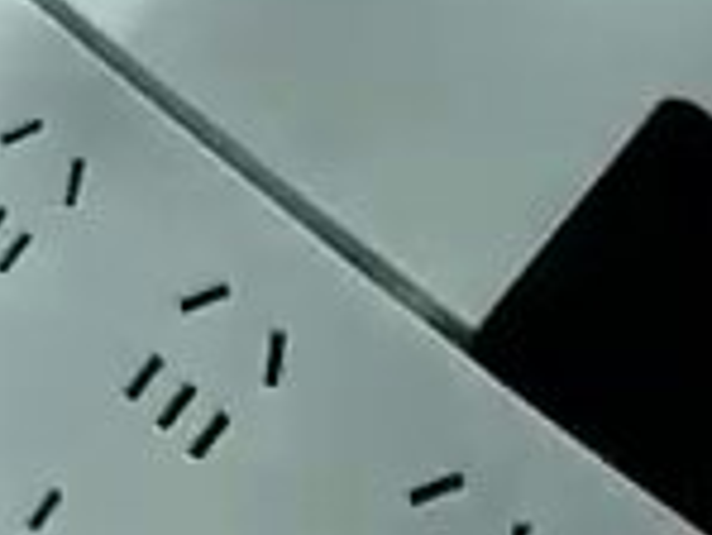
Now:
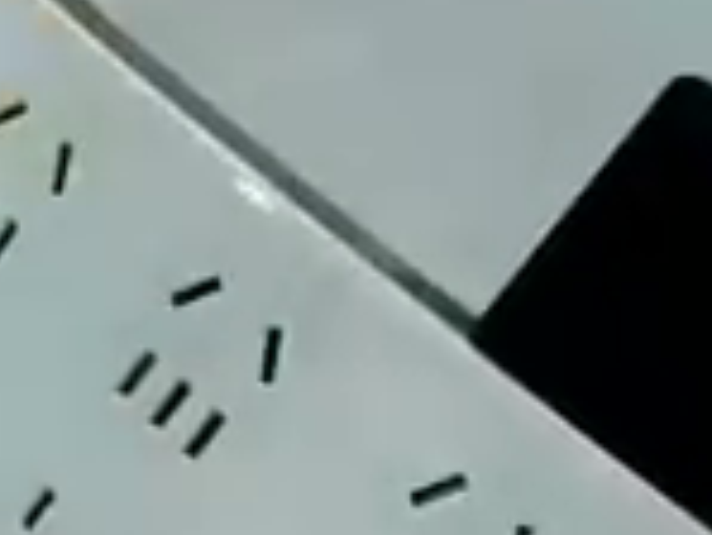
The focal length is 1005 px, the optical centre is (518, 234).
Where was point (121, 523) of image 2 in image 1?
[125, 524]
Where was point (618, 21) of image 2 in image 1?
[607, 47]
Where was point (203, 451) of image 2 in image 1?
[207, 452]
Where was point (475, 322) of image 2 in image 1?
[470, 334]
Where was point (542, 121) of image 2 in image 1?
[535, 144]
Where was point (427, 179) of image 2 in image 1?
[425, 198]
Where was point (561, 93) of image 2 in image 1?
[553, 117]
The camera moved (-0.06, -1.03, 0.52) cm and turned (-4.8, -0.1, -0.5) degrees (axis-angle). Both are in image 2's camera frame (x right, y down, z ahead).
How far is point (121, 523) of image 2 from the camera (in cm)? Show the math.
Match in image 1: (125, 524)
Lens distortion: too large to triangulate
Depth ≈ 12.4 cm
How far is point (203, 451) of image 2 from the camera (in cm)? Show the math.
Match in image 1: (207, 452)
Lens distortion: too large to triangulate
Depth ≈ 12.6 cm
